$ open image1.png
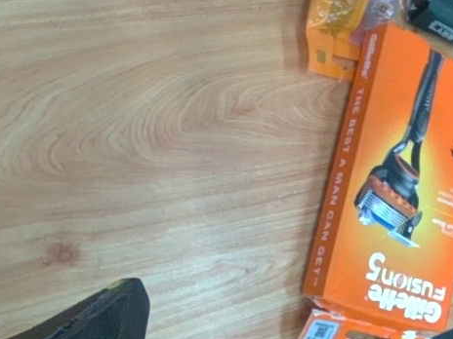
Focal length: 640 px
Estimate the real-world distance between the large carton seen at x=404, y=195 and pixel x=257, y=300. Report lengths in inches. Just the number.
4.4
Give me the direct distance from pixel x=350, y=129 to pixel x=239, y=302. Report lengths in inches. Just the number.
4.8
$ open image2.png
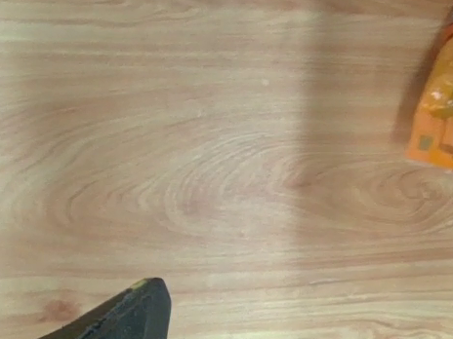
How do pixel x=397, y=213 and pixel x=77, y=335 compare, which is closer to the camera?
pixel x=77, y=335
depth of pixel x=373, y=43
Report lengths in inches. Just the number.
12.7
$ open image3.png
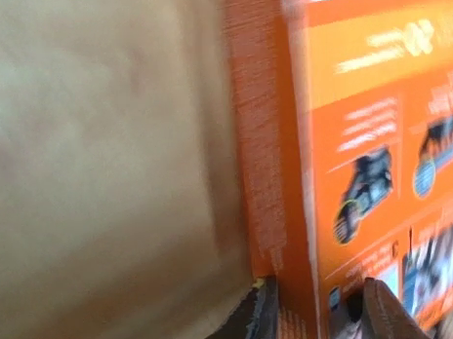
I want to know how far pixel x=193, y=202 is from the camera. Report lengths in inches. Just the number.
5.4
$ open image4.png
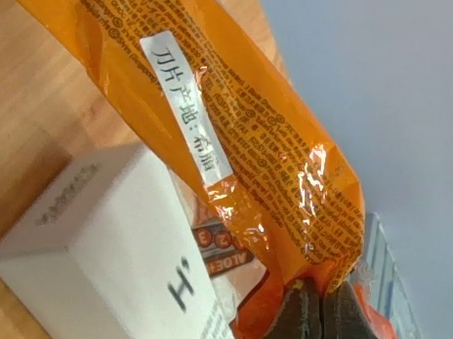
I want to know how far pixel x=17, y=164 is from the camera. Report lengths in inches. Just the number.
8.6
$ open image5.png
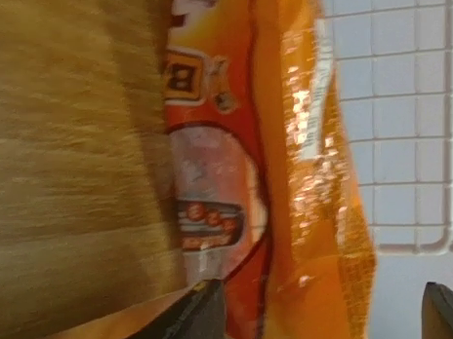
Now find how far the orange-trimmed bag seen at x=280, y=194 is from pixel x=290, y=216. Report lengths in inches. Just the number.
0.2
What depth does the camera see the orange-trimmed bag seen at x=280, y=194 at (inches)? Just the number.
5.9
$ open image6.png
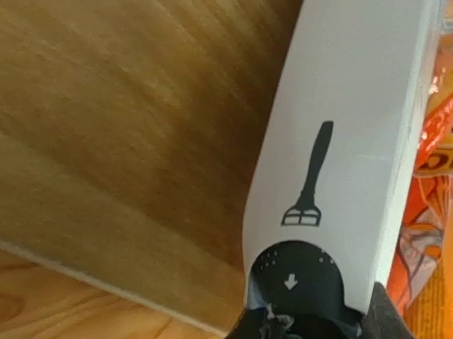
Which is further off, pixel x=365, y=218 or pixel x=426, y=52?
pixel x=426, y=52
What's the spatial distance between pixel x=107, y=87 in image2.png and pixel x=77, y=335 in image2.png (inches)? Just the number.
7.7
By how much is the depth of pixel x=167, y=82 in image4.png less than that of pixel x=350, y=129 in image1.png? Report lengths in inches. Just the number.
9.8
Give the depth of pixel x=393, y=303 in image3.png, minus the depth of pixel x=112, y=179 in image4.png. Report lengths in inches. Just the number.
-3.4
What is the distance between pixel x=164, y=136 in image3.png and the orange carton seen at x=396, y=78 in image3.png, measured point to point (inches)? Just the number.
2.0
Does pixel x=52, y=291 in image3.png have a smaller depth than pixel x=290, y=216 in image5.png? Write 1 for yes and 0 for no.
1
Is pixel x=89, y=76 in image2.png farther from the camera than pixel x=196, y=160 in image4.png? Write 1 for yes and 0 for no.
1
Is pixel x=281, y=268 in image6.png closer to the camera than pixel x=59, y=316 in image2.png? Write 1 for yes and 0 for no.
1
